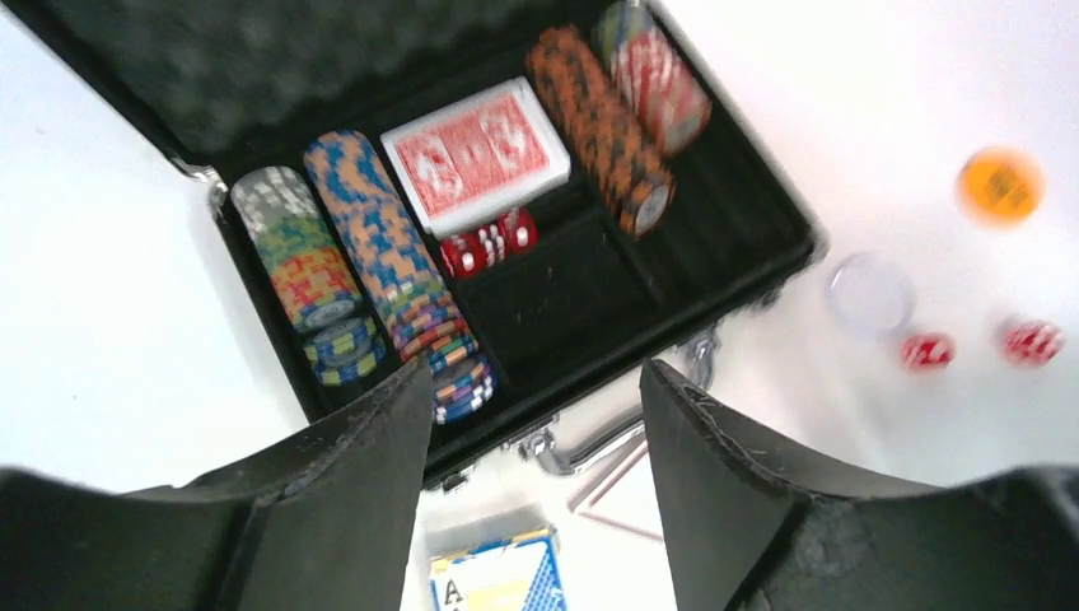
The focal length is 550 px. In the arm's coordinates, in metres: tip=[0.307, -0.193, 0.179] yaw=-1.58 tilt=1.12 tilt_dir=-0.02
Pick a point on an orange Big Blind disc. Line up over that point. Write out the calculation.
Orange Big Blind disc: pixel (1002, 187)
Spot straight below the gripper: (533, 405)
Gap right in the picture: about 0.312 m
Gap up in the picture: about 0.145 m
Picture right, in the arm's axes = (cos(yaw), sin(yaw)) = (cos(-1.58), sin(-1.58)) = (-0.009, -1.000)
Picture up, in the arm's axes = (-sin(yaw), cos(yaw)) = (1.000, -0.009)
Move = gap right * picture right + gap up * picture up = 0.312 * (-0.009, -1.000) + 0.145 * (1.000, -0.009) = (0.142, -0.313) m
Goal = tip + move = (0.307, -0.193) + (0.142, -0.313) = (0.449, -0.506) m
Length of the move = sqrt(0.142^2 + (-0.313)^2) = 0.344 m
Lined up to begin with (within 0.02 m)? 0.344 >= 0.02, so no
